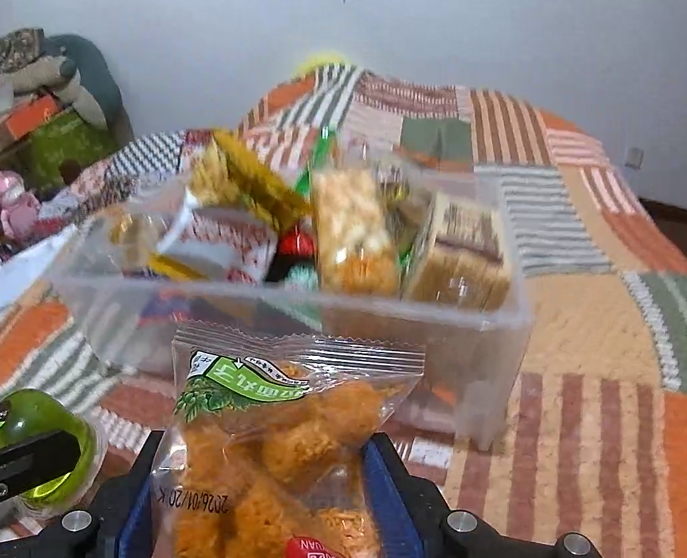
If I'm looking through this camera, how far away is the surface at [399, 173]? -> 239 millimetres
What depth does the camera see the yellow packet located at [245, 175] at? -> 194 millimetres
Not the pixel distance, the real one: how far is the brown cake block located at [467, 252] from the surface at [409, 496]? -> 107 millimetres
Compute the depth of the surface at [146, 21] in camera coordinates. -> 1272 millimetres
